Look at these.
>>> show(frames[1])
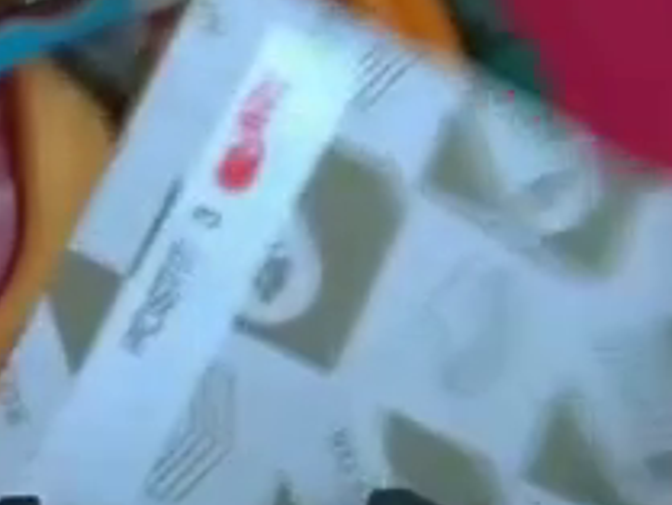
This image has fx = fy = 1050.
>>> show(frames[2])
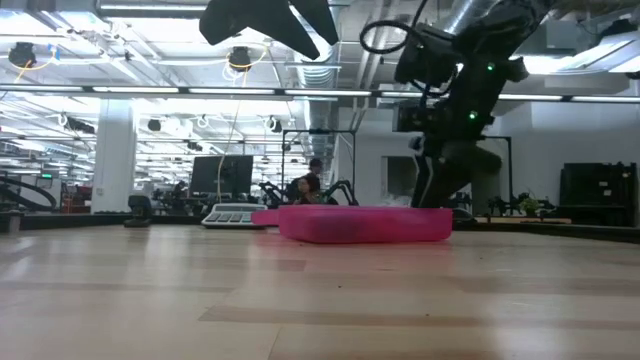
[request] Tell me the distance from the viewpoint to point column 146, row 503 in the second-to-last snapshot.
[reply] around 107 millimeters
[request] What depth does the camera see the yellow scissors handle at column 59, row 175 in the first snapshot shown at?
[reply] around 134 millimeters
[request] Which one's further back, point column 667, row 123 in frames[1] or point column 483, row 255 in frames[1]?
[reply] point column 667, row 123 in frames[1]
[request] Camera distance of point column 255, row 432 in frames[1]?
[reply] around 111 millimeters
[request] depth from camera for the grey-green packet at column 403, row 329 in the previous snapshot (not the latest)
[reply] around 118 millimeters
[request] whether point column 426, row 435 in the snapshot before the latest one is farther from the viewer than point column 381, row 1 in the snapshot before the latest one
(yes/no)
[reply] no
